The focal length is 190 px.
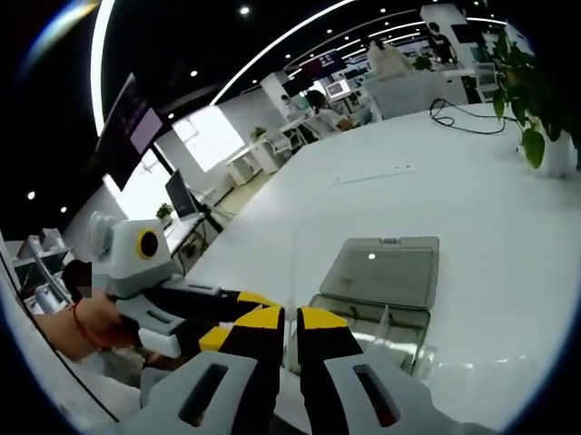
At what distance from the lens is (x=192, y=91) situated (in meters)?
3.56

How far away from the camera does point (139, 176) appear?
3.48 meters

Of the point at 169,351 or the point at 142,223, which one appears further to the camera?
the point at 142,223

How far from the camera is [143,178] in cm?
356.3

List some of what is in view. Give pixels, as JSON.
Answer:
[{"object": "thin clear plastic divider", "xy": [292, 264]}]

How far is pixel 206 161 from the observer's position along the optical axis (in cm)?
473.6

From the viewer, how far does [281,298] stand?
344 millimetres

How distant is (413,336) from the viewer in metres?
0.17

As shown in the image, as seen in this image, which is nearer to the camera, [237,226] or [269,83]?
[237,226]

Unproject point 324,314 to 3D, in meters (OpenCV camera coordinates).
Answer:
(0.018, 0.050, 0.093)

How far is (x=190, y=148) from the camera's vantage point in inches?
174.45

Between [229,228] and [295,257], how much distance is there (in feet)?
1.54

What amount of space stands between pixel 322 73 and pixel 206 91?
3565mm

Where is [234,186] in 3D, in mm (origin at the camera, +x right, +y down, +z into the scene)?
(-1611, -1016, 5253)

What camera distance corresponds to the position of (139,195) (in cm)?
351.2

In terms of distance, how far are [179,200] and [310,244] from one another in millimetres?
786

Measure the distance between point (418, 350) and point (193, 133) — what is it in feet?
19.02
